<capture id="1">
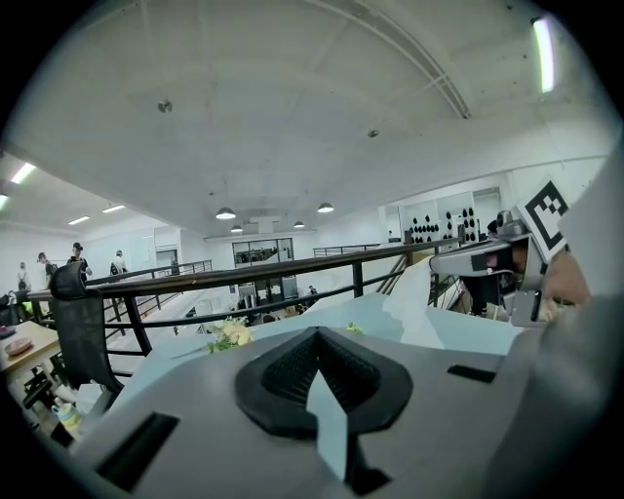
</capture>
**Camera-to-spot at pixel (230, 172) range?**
Roughly 328 cm from the viewpoint.

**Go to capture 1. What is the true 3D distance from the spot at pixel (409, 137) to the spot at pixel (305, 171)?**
~276 cm

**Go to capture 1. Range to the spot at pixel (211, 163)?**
I'd estimate 270 cm.

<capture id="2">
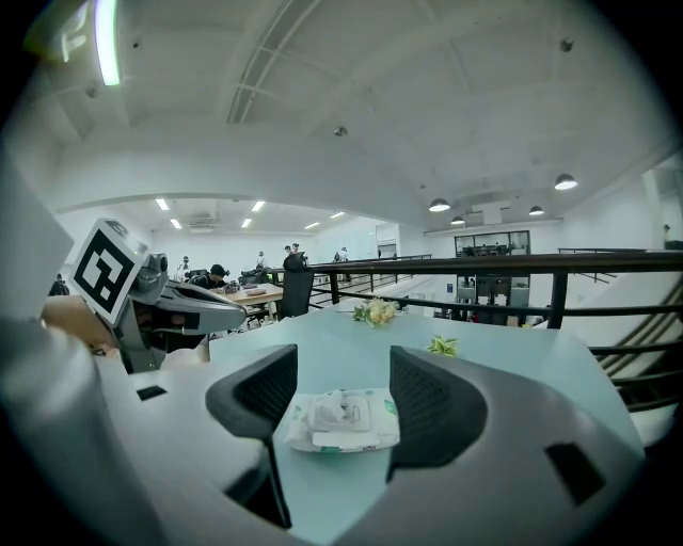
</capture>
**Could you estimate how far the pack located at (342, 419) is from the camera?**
The pack located at (342, 419) sits about 20 cm away.

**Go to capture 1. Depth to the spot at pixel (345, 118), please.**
It's about 218 cm away.

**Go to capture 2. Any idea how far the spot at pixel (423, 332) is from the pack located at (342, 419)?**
Just about 46 cm.

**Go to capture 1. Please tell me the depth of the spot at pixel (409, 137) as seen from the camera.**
239 cm.

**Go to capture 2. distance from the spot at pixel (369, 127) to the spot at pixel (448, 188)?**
Straight line: 332 cm.

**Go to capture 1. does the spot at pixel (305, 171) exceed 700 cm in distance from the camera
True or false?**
False.

